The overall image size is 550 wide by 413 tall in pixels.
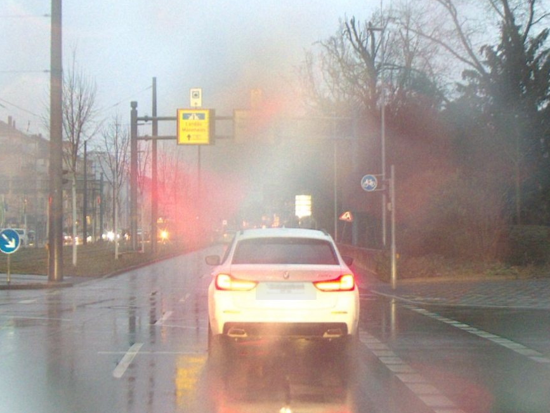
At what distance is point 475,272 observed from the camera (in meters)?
32.5

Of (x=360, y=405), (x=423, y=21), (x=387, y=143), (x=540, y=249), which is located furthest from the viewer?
(x=423, y=21)

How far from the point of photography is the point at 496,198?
139 feet

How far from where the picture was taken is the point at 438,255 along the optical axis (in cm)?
3360

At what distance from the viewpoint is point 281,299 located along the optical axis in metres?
11.4

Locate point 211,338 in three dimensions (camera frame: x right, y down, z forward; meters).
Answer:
(-0.70, 1.38, 11.28)

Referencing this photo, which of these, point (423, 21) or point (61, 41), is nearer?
point (61, 41)

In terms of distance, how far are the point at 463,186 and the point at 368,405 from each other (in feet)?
80.7

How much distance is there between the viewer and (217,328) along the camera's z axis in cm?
1132

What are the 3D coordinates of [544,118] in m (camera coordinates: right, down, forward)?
(11.62, -3.60, 44.19)

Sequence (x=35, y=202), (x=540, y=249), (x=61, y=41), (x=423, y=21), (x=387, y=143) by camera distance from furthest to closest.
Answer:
(x=423, y=21) > (x=387, y=143) > (x=540, y=249) > (x=61, y=41) > (x=35, y=202)

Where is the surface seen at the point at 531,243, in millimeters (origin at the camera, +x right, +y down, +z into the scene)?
(8586, 1163, 34324)

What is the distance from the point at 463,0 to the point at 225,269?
45.7 meters

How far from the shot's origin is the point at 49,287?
2621 cm

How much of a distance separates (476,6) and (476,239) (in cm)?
1873

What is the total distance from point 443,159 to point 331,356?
29691 mm

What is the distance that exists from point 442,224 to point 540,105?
12799 millimetres

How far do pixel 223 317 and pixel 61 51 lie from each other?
66.7 ft

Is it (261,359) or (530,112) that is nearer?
(261,359)

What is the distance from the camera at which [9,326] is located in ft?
85.5

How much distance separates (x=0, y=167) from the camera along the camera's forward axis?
3048 cm

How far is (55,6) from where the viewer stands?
29983 mm

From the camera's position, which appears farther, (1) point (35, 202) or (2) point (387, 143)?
(2) point (387, 143)
